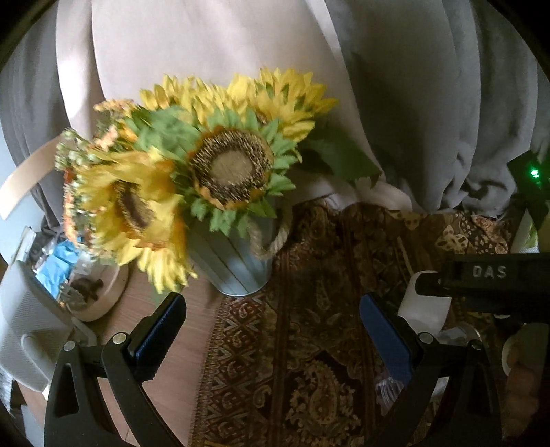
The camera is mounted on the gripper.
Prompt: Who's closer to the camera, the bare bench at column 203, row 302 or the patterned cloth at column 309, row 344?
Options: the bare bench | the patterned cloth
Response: the patterned cloth

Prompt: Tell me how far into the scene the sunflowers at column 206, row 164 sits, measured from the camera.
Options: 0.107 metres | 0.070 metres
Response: 0.107 metres

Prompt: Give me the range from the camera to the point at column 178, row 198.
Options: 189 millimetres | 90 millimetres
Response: 90 millimetres

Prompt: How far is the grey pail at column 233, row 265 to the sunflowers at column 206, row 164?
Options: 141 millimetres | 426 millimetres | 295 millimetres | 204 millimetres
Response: 141 millimetres

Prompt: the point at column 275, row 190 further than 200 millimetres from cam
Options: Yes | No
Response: No

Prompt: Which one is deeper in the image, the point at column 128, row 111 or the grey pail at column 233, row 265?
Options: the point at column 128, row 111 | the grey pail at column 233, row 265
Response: the grey pail at column 233, row 265

